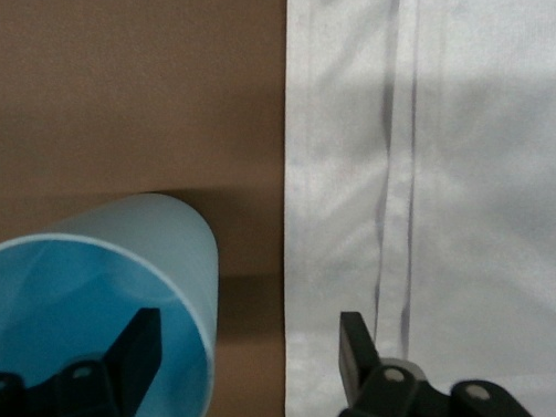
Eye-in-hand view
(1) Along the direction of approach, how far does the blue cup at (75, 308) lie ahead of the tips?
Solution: About 1.4 centimeters.
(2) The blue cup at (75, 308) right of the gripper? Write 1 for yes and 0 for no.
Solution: 0
